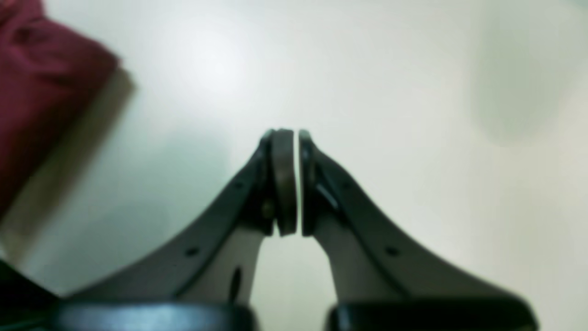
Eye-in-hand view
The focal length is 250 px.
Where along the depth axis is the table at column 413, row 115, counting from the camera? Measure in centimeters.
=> 21.7 cm.
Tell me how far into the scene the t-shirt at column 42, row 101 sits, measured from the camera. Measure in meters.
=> Around 0.199 m.
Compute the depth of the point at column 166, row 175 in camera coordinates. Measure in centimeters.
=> I'd estimate 20.8 cm.
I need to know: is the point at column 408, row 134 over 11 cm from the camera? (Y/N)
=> Y
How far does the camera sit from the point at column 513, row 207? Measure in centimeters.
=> The depth is 20.1 cm.
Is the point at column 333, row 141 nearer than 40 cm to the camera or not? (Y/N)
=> Y
